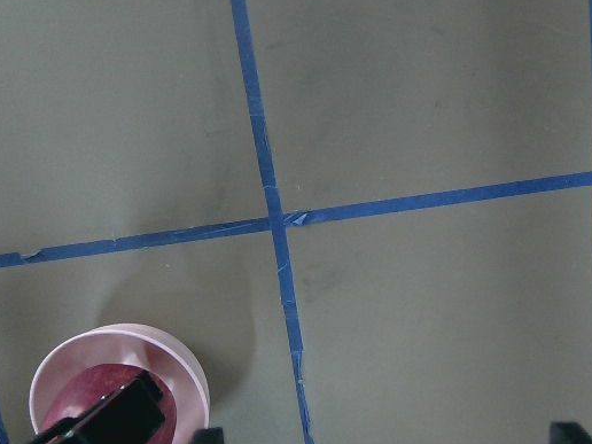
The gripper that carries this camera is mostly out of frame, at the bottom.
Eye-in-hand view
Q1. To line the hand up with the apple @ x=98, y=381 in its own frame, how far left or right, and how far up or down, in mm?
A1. 173mm to the left and 49mm down

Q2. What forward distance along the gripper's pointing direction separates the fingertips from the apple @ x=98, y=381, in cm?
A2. 17.9cm

